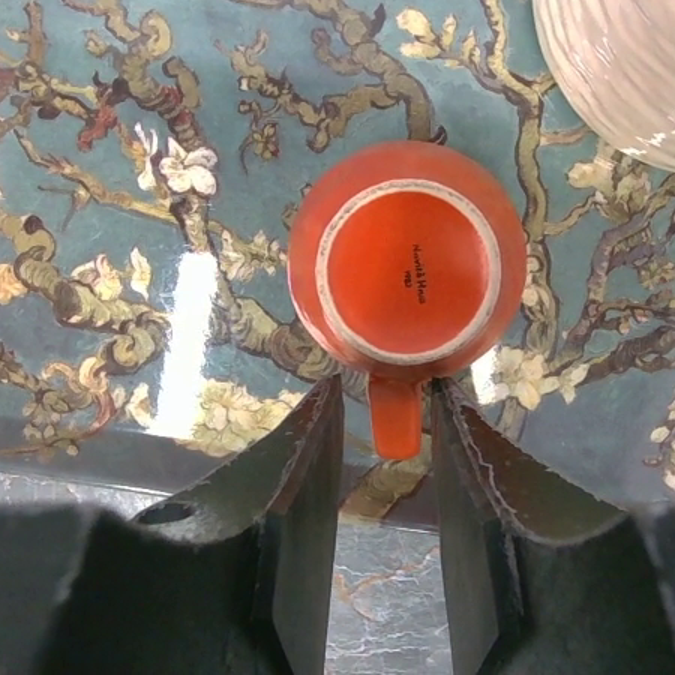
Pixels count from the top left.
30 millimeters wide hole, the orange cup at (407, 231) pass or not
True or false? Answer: False.
